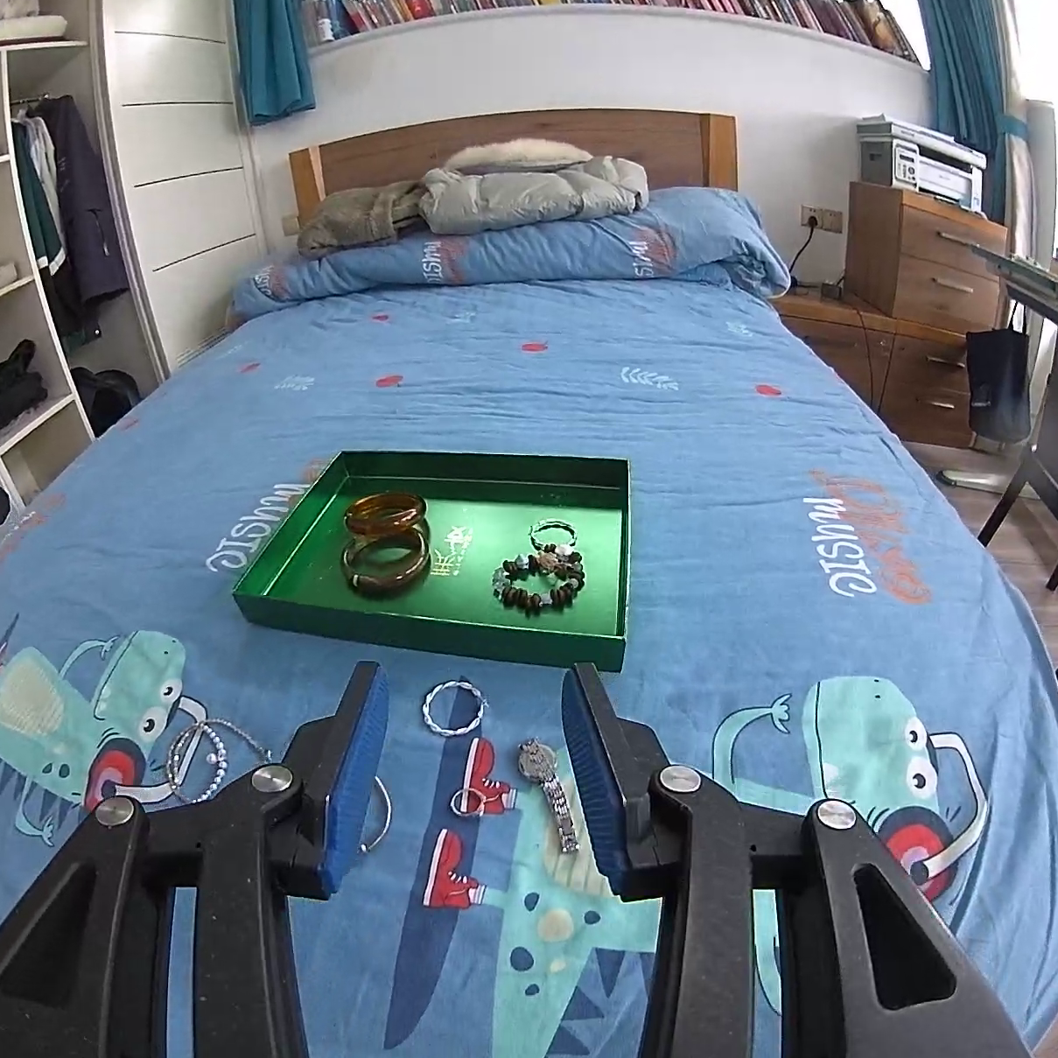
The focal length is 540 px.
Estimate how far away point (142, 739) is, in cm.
34.0
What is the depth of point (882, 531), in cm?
41.6
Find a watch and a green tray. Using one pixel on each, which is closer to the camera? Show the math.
Watch: pixel (550, 781), depth ≈ 29.1 cm
Green tray: pixel (428, 630), depth ≈ 36.4 cm
Depths: 29.1 < 36.4
Answer: watch
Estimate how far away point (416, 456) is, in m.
0.543
